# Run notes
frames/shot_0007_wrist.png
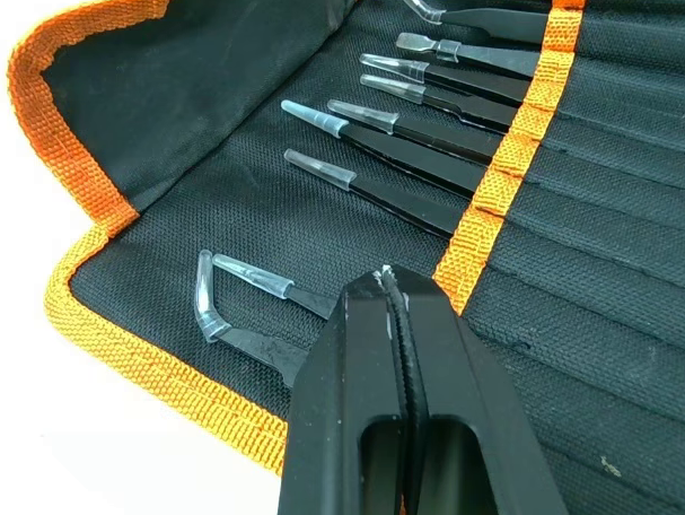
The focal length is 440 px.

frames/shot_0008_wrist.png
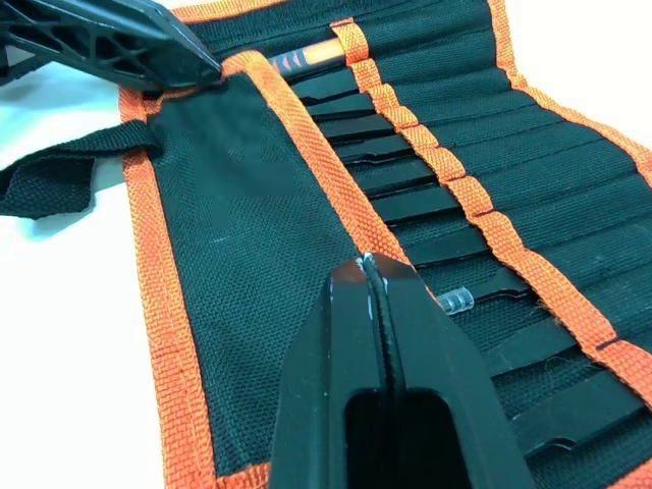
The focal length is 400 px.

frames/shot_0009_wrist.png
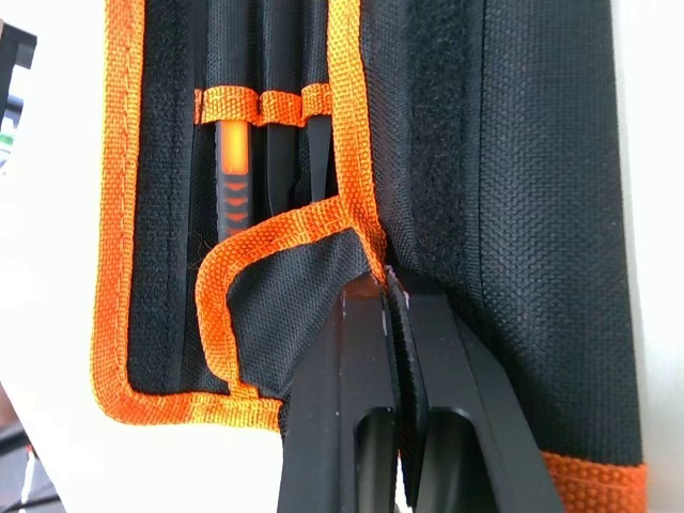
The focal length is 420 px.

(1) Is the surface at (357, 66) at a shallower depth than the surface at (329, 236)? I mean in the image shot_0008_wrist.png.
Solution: no
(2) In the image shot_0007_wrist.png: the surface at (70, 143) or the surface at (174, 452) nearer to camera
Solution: the surface at (174, 452)
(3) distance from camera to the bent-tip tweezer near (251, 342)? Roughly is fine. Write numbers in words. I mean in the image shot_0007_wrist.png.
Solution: four inches
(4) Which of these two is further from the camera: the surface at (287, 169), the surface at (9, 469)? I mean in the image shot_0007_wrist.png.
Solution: the surface at (287, 169)
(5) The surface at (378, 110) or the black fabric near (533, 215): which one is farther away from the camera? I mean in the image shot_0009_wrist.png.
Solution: the surface at (378, 110)
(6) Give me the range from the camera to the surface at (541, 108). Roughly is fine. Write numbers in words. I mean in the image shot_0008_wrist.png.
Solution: six inches
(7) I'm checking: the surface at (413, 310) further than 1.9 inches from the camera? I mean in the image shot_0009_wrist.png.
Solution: yes
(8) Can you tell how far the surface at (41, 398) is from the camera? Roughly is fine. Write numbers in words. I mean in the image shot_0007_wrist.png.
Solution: four inches
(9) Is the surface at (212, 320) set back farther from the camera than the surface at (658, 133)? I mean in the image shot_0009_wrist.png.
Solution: yes
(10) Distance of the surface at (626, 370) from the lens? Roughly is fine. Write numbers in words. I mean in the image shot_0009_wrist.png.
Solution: three inches
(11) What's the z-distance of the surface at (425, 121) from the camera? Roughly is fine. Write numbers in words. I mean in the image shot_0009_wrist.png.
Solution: three inches
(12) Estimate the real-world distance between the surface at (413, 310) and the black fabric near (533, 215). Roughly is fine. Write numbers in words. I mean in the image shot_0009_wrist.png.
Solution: one inch
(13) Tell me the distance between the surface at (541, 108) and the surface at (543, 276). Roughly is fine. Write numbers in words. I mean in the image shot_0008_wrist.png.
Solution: three inches
